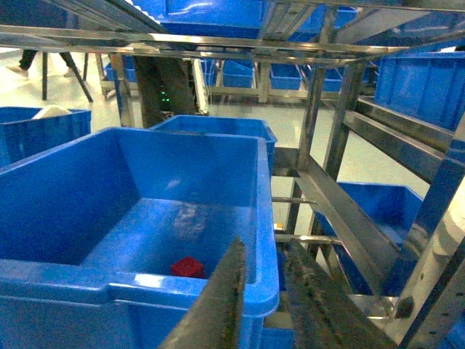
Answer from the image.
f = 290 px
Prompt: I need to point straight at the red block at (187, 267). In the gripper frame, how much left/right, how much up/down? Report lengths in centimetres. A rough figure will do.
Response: Left: 8 cm and down: 25 cm

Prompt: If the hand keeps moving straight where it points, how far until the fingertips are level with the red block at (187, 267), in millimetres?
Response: ~224 mm

